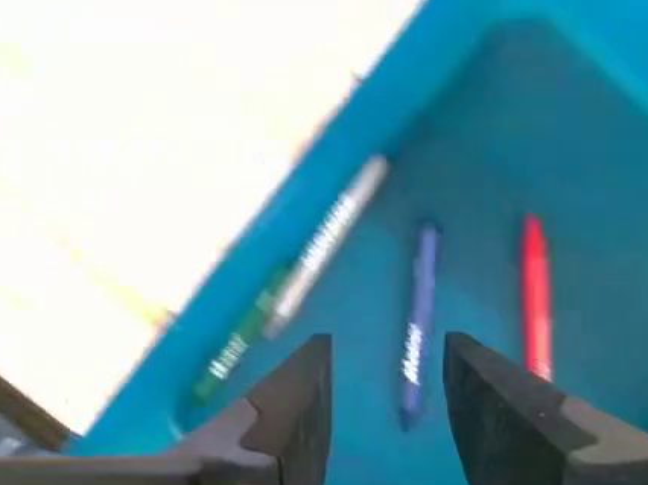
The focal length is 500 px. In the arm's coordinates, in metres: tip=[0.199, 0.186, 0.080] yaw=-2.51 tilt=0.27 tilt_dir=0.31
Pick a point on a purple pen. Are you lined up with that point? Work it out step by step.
Purple pen: pixel (423, 291)
Spot straight below the gripper: (433, 260)
Error right in the image ≈ -0.003 m
Error up in the image ≈ -0.013 m
Image right, in the arm's axes = (cos(yaw), sin(yaw)) = (cos(-2.51), sin(-2.51)) = (-0.807, -0.590)
Image up, in the arm's axes = (-sin(yaw), cos(yaw)) = (0.590, -0.807)
Move = error right · image right + error up · image up = -0.003 · (-0.807, -0.590) + (-0.013) · (0.590, -0.807) = (-0.005, 0.012) m
Goal = tip + move = (0.199, 0.186) + (-0.005, 0.012) = (0.194, 0.198) m
Length of the move = √((-0.005)² + 0.012²) = 0.013 m
Lined up (within 0.02 m)? 0.013 < 0.02, so yes
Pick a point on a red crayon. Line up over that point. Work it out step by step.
Red crayon: pixel (536, 289)
Spot straight below the gripper: (433, 260)
Error right in the image ≈ 0.038 m
Error up in the image ≈ -0.009 m
Image right, in the arm's axes = (cos(yaw), sin(yaw)) = (cos(-2.51), sin(-2.51)) = (-0.807, -0.590)
Image up, in the arm's axes = (-sin(yaw), cos(yaw)) = (0.590, -0.807)
Move = error right · image right + error up · image up = 0.038 · (-0.807, -0.590) + (-0.009) · (0.590, -0.807) = (-0.036, -0.015) m
Goal = tip + move = (0.199, 0.186) + (-0.036, -0.015) = (0.163, 0.171) m
Length of the move = √((-0.036)² + (-0.015)²) = 0.039 m
Lined up before the move (within 0.02 m)? 0.039 ≥ 0.02, so no
